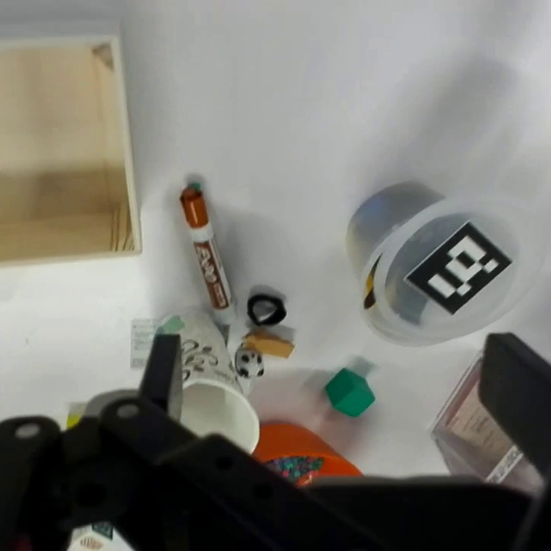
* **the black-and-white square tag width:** 6 cm.
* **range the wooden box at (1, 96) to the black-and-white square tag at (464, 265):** 33 cm.
